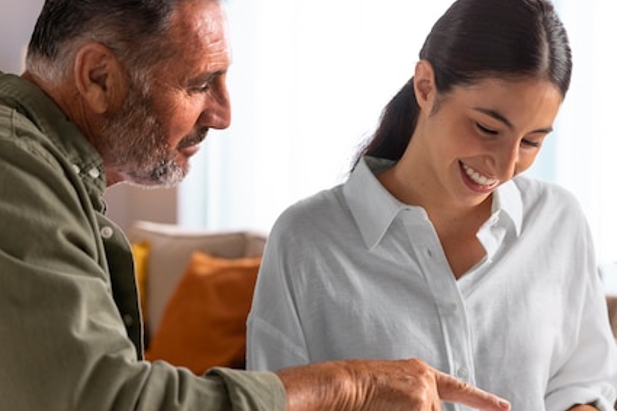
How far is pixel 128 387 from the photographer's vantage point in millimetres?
875

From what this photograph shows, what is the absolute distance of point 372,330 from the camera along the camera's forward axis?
1.47 m

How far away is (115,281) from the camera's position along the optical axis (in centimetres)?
117

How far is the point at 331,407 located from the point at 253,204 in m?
3.86

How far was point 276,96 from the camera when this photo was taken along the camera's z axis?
479cm

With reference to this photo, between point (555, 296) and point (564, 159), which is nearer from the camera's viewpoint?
point (555, 296)

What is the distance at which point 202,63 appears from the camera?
1.18 m

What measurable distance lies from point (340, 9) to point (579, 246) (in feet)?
10.1

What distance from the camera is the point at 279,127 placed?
478 centimetres

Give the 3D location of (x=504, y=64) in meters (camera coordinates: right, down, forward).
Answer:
(0.26, -0.18, 1.48)

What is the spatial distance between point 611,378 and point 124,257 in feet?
2.47

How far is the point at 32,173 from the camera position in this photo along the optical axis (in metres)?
0.96

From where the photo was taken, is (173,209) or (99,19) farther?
(173,209)

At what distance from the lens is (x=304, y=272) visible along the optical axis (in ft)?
4.92

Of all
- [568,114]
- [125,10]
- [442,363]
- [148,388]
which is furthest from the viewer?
[568,114]

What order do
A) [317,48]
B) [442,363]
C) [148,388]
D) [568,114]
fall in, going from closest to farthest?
[148,388]
[442,363]
[568,114]
[317,48]

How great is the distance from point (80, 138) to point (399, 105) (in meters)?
0.66

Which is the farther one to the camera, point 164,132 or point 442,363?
point 442,363

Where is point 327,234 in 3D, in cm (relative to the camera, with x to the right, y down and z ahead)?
(3, 4, 154)

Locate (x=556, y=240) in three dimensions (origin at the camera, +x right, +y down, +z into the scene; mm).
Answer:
(358, 50, 1625)

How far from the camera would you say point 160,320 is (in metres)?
4.32

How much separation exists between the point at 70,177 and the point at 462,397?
1.44 ft

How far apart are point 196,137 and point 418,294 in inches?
17.3
